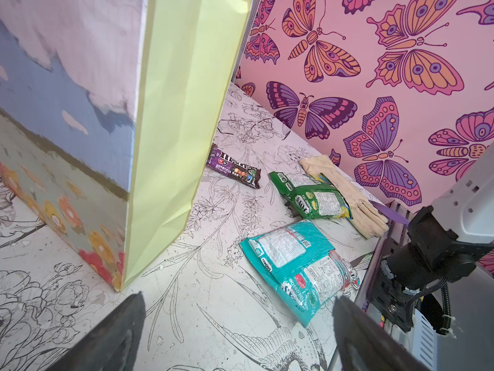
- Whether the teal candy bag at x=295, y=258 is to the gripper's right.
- yes
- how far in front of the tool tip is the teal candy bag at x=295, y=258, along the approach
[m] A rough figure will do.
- 0.17 m
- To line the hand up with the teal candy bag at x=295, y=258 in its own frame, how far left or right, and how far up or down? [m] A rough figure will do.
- 0.08 m right, then 0.14 m down
